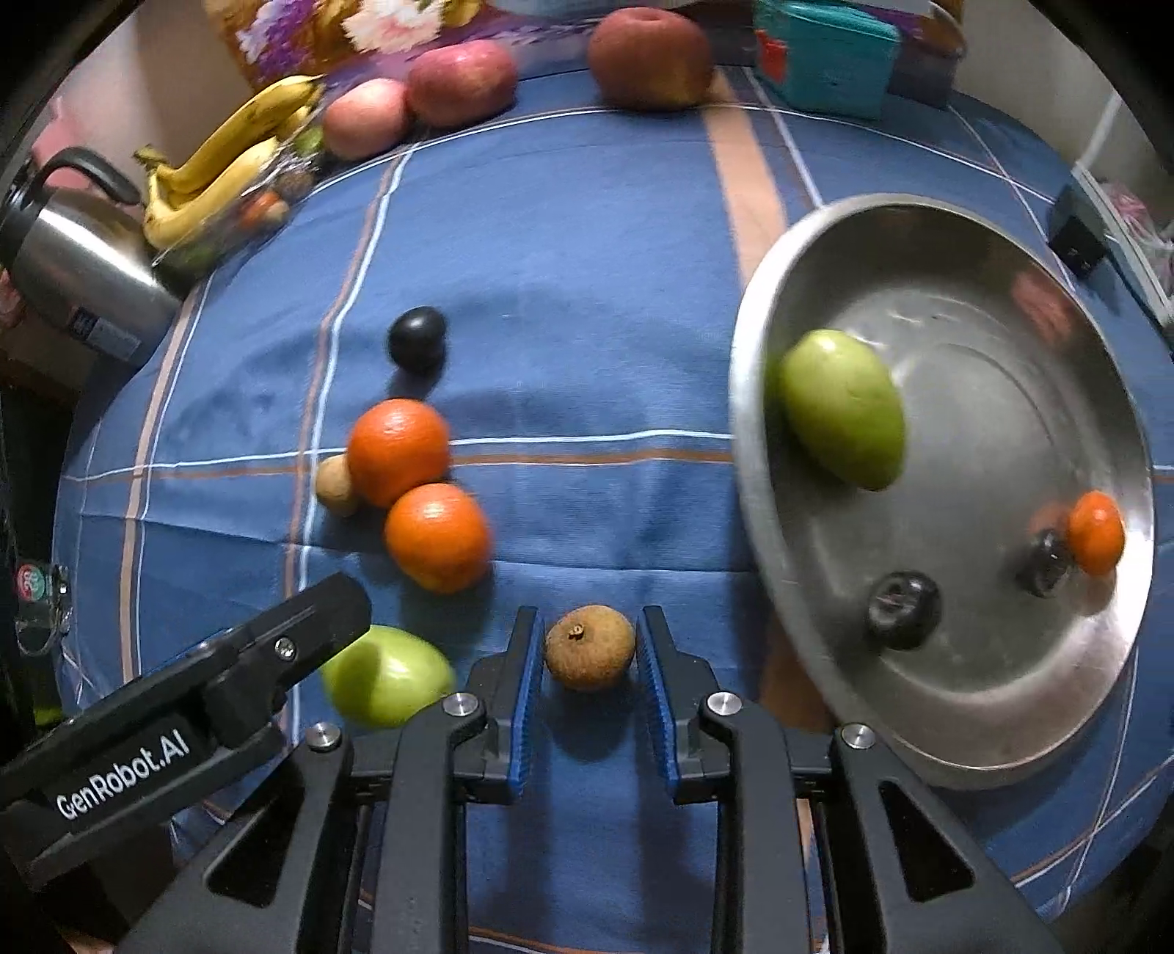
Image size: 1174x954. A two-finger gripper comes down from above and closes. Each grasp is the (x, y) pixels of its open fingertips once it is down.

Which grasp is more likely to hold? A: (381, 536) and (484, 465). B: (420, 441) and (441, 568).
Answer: A

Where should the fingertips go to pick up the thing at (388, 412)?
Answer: [[382, 550], [490, 447]]

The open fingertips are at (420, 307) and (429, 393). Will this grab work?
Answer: Yes

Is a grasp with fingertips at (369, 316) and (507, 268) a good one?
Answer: No

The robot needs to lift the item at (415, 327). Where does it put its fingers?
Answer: [[383, 390], [468, 304]]

